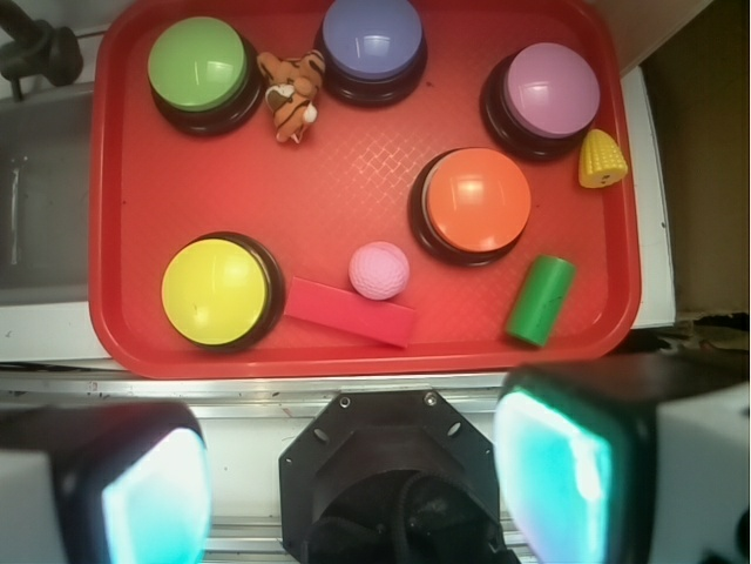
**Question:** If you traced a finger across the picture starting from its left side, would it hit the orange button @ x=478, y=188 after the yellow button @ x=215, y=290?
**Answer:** yes

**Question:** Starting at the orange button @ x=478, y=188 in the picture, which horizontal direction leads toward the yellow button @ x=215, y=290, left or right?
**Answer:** left

